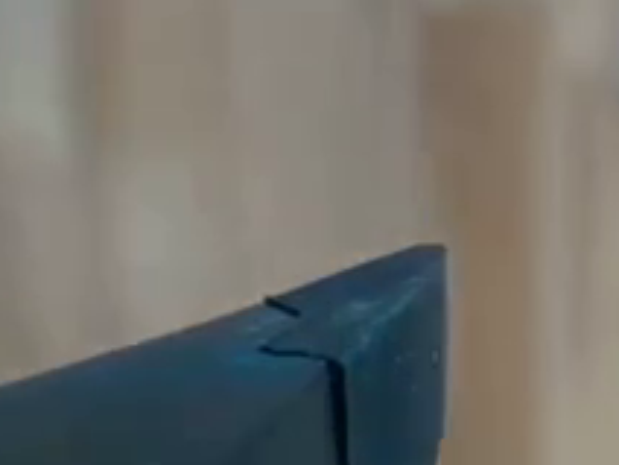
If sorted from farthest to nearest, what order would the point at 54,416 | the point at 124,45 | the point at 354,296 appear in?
the point at 124,45
the point at 354,296
the point at 54,416

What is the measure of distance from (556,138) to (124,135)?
0.112 metres

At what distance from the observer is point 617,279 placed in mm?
264

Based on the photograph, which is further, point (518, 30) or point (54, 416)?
point (518, 30)

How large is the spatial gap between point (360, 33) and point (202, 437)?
197 millimetres

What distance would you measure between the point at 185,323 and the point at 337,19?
8.8 cm

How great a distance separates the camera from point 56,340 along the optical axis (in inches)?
10.09

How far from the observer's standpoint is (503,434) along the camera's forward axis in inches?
10.75

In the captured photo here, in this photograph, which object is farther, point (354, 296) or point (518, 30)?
point (518, 30)

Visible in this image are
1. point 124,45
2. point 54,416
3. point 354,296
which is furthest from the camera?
point 124,45

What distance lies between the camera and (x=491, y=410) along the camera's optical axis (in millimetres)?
271

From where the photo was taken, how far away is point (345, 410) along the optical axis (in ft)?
0.233

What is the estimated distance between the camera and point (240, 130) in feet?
0.805

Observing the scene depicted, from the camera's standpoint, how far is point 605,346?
0.882 feet

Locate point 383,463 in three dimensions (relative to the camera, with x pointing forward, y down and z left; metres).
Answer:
(0.076, 0.018, -0.006)

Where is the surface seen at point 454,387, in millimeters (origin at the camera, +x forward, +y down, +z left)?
(268, 43, -41)

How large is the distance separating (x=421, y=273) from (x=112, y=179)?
0.160 metres

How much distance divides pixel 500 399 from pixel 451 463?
0.023 meters

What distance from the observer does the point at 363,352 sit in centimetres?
7.7

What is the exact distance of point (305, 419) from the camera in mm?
65

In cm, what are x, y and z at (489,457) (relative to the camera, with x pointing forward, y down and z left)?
(27.5, 6.4, -5.2)

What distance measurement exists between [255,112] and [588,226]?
97 millimetres
